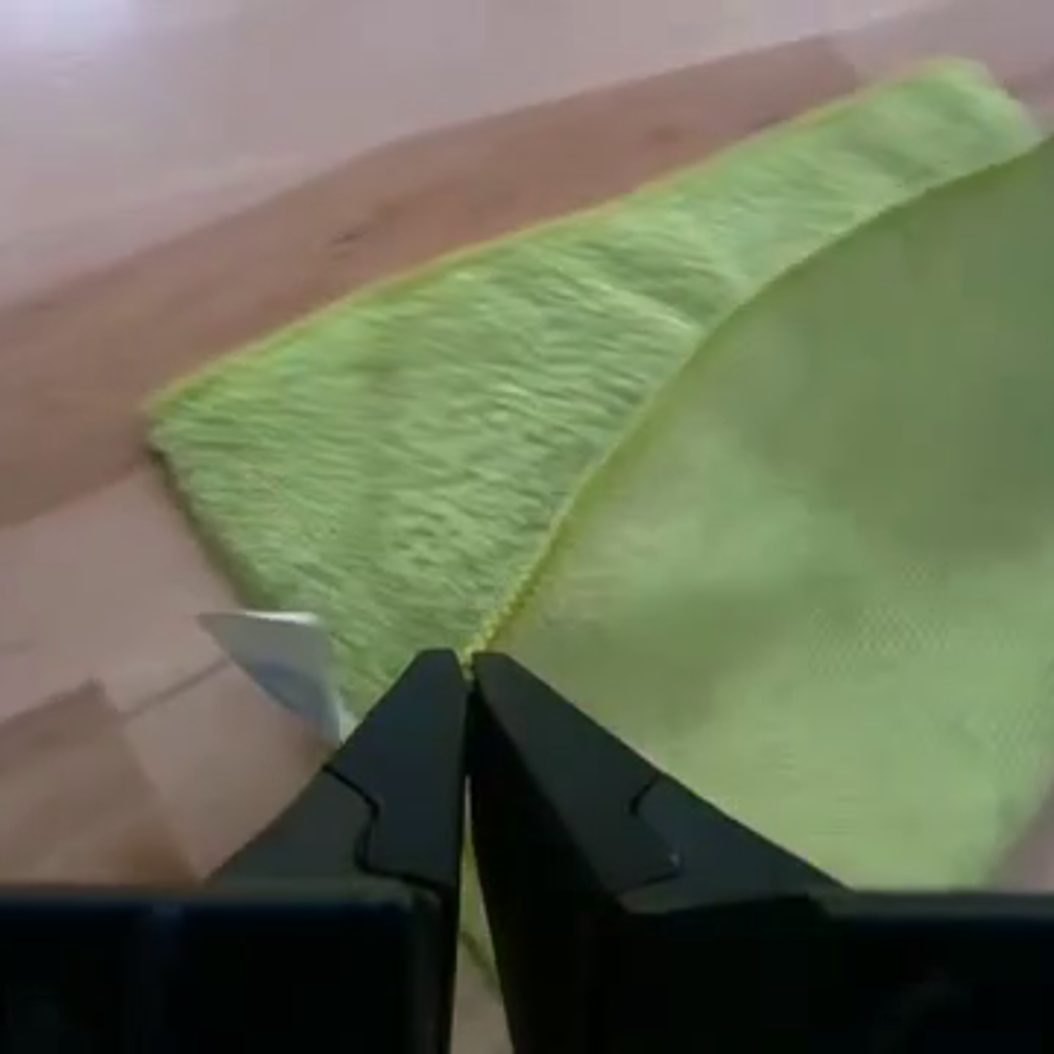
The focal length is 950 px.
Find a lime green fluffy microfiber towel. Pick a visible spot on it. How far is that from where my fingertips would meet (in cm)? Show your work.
Where the fingertips would meet: pixel (481, 701), depth ≈ 11.0 cm
Lime green fluffy microfiber towel: pixel (827, 496), depth ≈ 22.0 cm
Ahead = object depth - fingertip depth = 22.0 - 11.0 = 11.0 cm
Right of the fingertips ≈ 9.1 cm
Down from the fingertips ≈ -2.8 cm
Distance = √(ahead² + right² + down²) = √(11.0² + 9.1² + (-2.8)²) = 14.5 cm
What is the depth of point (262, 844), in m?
0.063
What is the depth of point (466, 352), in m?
0.206
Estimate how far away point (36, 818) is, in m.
0.153
